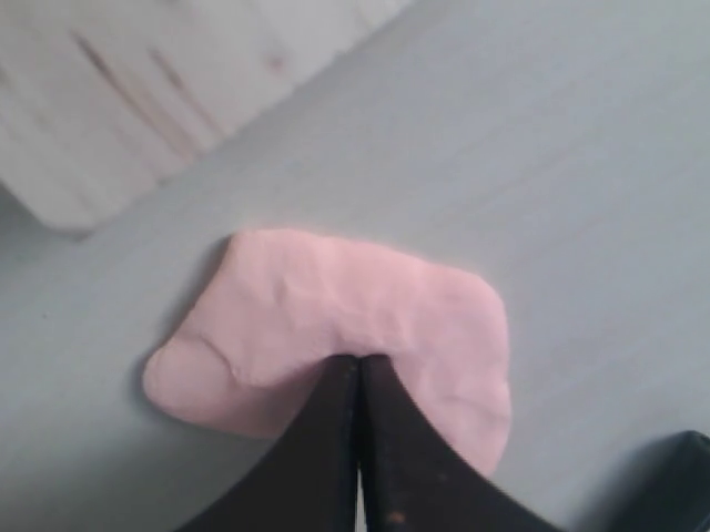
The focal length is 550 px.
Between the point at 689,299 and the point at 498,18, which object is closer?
the point at 498,18

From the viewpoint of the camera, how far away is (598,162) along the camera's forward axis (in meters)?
0.115

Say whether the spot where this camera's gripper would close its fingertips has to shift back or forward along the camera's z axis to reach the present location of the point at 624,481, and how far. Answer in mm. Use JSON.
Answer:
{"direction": "forward", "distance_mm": 25}

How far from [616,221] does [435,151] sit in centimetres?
4.3

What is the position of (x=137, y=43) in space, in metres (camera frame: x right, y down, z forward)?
(-0.018, -0.017, 0.047)

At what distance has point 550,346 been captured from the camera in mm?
130

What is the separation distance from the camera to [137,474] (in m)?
0.135

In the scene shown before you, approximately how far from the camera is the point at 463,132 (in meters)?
0.111

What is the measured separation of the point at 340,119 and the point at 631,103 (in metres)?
0.059

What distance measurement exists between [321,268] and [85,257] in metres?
0.050

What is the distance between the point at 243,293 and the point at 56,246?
40 millimetres

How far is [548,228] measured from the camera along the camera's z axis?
0.392 ft

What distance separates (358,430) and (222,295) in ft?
0.126

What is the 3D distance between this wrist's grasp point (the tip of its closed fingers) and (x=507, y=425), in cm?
3.8

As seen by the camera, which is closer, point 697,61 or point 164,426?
point 697,61

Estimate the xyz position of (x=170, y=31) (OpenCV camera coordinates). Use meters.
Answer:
(-0.015, -0.018, 0.047)

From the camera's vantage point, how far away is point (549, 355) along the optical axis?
130mm

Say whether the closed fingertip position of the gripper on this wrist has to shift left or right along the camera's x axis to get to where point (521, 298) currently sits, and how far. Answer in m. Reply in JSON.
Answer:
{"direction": "right", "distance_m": 0.037}

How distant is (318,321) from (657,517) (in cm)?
10.0

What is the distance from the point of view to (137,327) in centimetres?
12.2

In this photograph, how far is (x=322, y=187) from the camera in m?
0.114

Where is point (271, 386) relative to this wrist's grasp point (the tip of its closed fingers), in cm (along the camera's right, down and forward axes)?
(-2.0, -0.3, 0.0)

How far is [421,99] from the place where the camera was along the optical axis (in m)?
0.109

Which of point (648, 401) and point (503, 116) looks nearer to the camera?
point (503, 116)

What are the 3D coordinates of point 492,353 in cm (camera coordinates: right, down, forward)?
(3.1, 2.4, 12.2)
